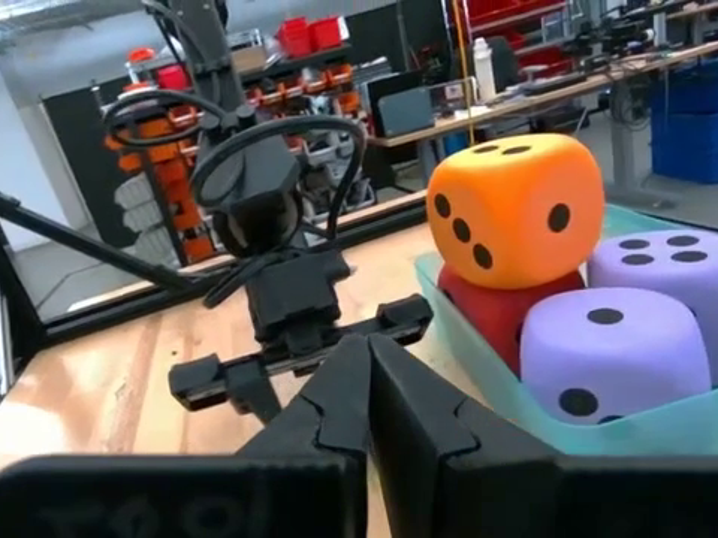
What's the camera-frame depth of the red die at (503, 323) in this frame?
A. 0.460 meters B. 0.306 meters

B. 0.306 meters

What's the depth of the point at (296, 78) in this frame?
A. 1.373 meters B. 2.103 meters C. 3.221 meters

B. 2.103 meters

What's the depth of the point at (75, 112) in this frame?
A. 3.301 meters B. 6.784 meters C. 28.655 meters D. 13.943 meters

A. 3.301 meters

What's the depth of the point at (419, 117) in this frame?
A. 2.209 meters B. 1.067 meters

A. 2.209 meters

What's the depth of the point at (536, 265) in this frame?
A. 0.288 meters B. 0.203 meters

A. 0.288 meters

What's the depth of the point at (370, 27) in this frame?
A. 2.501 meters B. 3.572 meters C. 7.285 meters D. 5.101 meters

B. 3.572 meters

